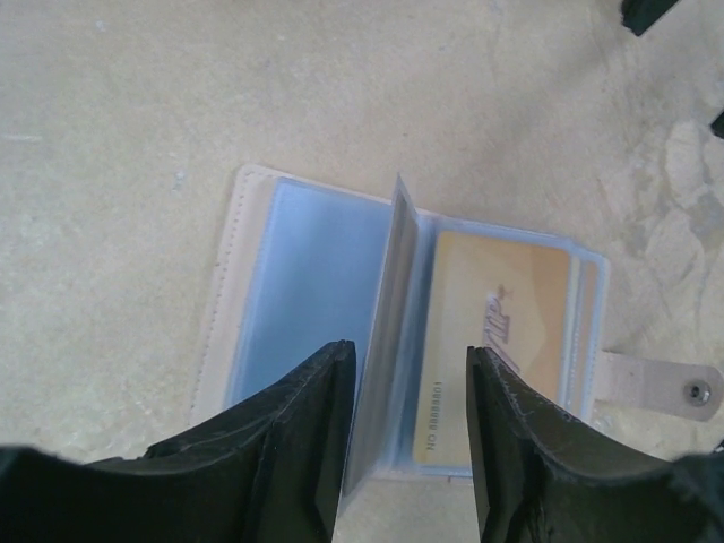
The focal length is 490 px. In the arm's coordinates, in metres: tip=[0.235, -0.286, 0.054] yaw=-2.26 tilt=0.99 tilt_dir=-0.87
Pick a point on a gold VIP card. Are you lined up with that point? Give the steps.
Gold VIP card: at (502, 296)
Spot straight below the gripper: (391, 351)
Gap right in the image: about 0.042 m
Gap up in the image: about 0.021 m
Image right, in the arm's axes = (cos(yaw), sin(yaw)) = (cos(-2.26), sin(-2.26)) = (-0.636, -0.772)
Image up, in the arm's axes = (-sin(yaw), cos(yaw)) = (0.772, -0.636)
Move = gap right * image right + gap up * image up = 0.042 * (-0.636, -0.772) + 0.021 * (0.772, -0.636) = (-0.011, -0.046) m
Target = tip + move = (0.235, -0.286) + (-0.011, -0.046) = (0.224, -0.332) m
Length of the move = sqrt((-0.011)^2 + (-0.046)^2) = 0.047 m
Lined up (within 0.02 m)? 0.047 >= 0.02, so no
